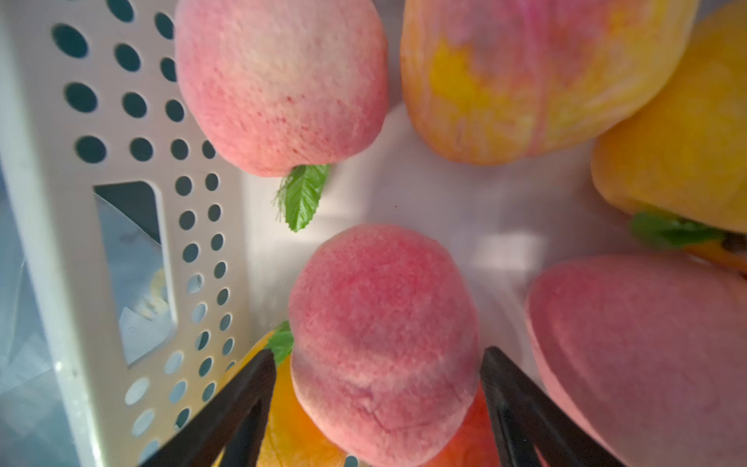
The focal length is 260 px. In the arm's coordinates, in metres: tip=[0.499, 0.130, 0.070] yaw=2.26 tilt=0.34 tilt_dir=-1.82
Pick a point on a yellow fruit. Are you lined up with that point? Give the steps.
Yellow fruit: pixel (670, 159)
Spot straight below the gripper: (375, 368)
Offset right in the picture ≈ 0.081 m
Offset up in the picture ≈ 0.070 m
Picture right, in the arm's axes = (cos(yaw), sin(yaw)) = (cos(2.26), sin(2.26)) = (-0.636, 0.772)
Picture up, in the arm's axes = (-sin(yaw), cos(yaw)) = (-0.772, -0.636)
Move = offset right · picture right + offset up · picture up = 0.081 · (-0.636, 0.772) + 0.070 · (-0.772, -0.636) = (-0.106, 0.018) m
Goal = tip + move = (0.499, 0.130) + (-0.106, 0.018) = (0.393, 0.148) m
Length of the move = √((-0.106)² + 0.018²) = 0.108 m
Lined up (within 0.02 m)? 0.108 ≥ 0.02, so no
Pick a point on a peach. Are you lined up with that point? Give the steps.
Peach: pixel (281, 65)
Spot straight below the gripper: (375, 368)
Offset right in the picture ≈ -0.024 m
Offset up in the picture ≈ 0.092 m
Picture right, in the arm's axes = (cos(yaw), sin(yaw)) = (cos(2.26), sin(2.26)) = (-0.636, 0.772)
Picture up, in the arm's axes = (-sin(yaw), cos(yaw)) = (-0.772, -0.636)
Move = offset right · picture right + offset up · picture up = -0.024 · (-0.636, 0.772) + 0.092 · (-0.772, -0.636) = (-0.056, -0.077) m
Goal = tip + move = (0.499, 0.130) + (-0.056, -0.077) = (0.443, 0.053) m
Length of the move = √((-0.056)² + (-0.077)²) = 0.095 m
Lined up (within 0.02 m)? 0.095 ≥ 0.02, so no
